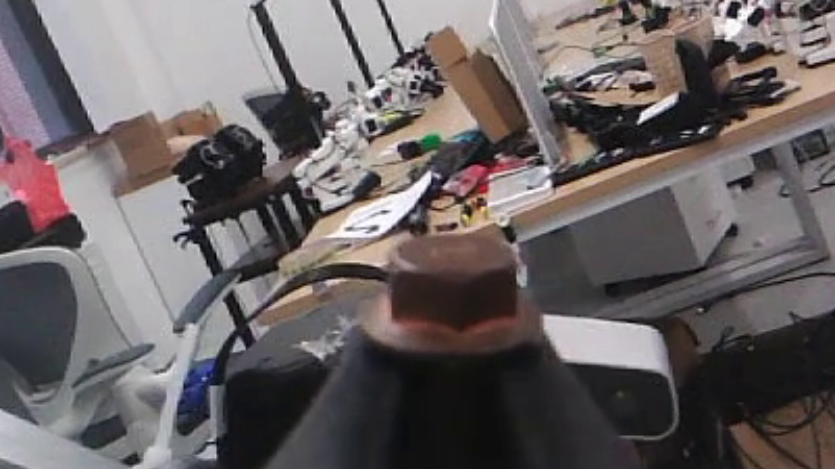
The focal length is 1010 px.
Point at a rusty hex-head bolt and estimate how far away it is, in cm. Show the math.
Position in the image: (454, 282)
Edge pixels: (390, 283), (515, 283)
Size in the image = 515 - 390 = 125 px
True size ≈ 1.3 cm
Depth = focal length · true size / size in the image = 1010 · 1.3 / 125 = 10.5 cm
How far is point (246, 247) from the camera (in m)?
2.911
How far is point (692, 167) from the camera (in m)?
1.750
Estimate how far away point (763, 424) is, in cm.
189.7
